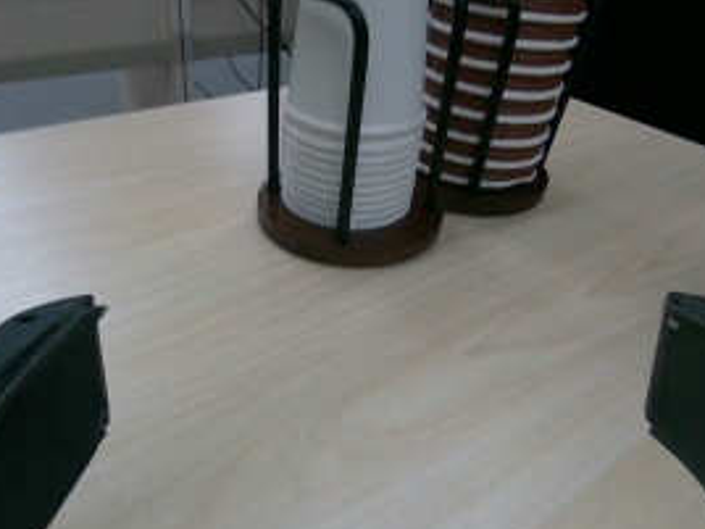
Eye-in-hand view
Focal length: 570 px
(1) How far away does the white cups at (390, 101) sit from the point where this was shot? I need it in cm. Digits only.
Solution: 27.1
(2) So how far away from us is the spot at pixel (380, 17) in this picture? I need it in cm. Digits only.
Solution: 24.9
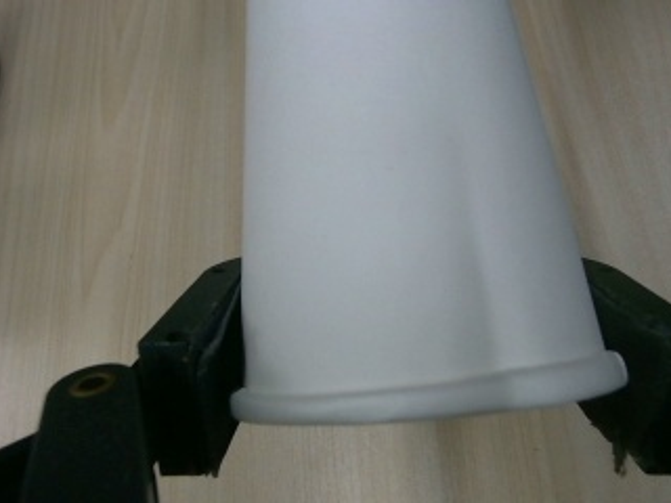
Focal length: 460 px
(3) How far away does the white cup at (407, 200) sit from the point where this was shot? I need it in cm. Digits only.
Solution: 6.6
(4) So how far away from us is the spot at pixel (246, 281) in this picture? I need it in cm. Digits only.
Solution: 7.8
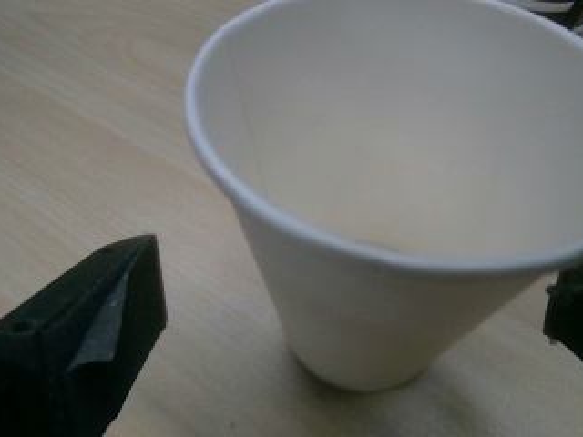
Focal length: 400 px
(5) How far away does the spot at pixel (527, 339) sit from the point where this was shot? I need it in cm. Digits only.
Solution: 12.6
(6) So how far away from us is the single white paper cup at (407, 210) in this picture? I need it in cm. Digits only.
Solution: 12.7
